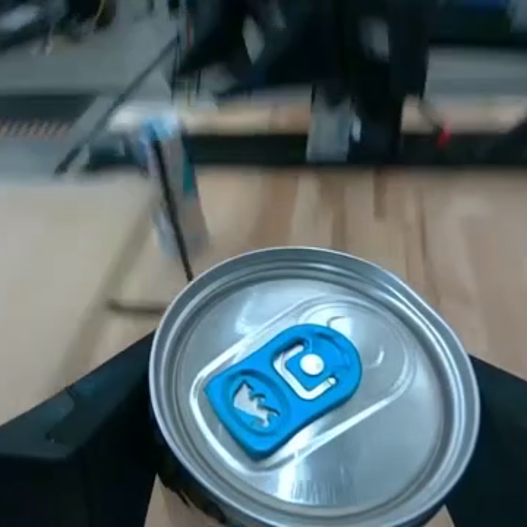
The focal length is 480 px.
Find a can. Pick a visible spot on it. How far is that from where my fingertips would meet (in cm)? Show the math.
Where the fingertips would meet: pixel (289, 351), depth ≈ 11.0 cm
Can: pixel (353, 461), depth ≈ 6.8 cm
Ahead = object depth − fingertip depth = 6.8 − 11.0 = -4.2 cm
Right of the fingertips ≈ 0.5 cm
Down from the fingertips ≈ 0.9 cm
Total distance = √(ahead² + right² + down²) = √((-4.2)² + 0.5² + 0.9²) = 4.3 cm
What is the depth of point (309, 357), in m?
0.076
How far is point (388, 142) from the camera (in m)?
0.569
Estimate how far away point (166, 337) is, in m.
0.080
